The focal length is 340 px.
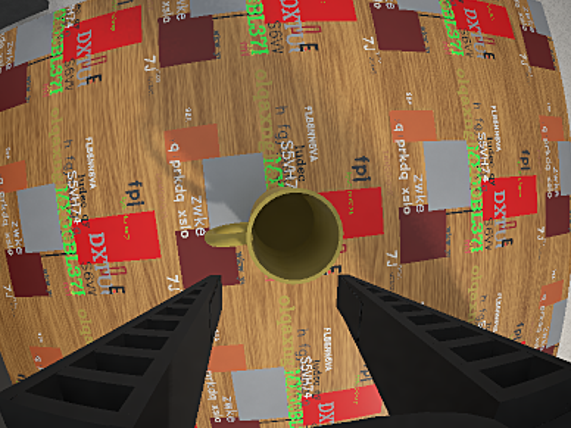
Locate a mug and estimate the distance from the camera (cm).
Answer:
[287, 234], 33.7 cm

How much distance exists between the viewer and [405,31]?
332mm

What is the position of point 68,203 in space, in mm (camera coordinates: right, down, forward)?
(-238, -13, 318)

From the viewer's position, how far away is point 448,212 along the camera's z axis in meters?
0.35

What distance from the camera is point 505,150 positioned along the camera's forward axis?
0.35 metres

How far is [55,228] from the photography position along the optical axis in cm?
31.9

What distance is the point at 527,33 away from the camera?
0.34 metres

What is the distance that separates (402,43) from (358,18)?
0.186ft

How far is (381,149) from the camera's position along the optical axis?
342 millimetres

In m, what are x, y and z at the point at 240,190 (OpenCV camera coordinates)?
(-0.045, -0.024, 0.333)

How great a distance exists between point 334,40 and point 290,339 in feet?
1.07

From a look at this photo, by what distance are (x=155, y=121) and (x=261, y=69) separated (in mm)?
121

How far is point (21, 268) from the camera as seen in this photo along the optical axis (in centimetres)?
31.8

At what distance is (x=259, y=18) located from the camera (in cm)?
31.8
